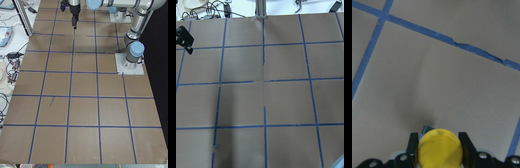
Q1. Less than 8.5cm from the camera: is that where the yellow button located at x=439, y=148 is? Answer yes or no.
A1. No

Q2. Estimate depth: the point at x=477, y=7. (Unit: cm) Leave out the unit.
A2. 24.2

Q3. Can you tell how far the point at x=361, y=37 is from the camera, in cm? Leave out the unit.
A3. 22.5

Q4. Camera distance of the point at x=482, y=62, in cm? Leave out the unit.
A4. 24.0

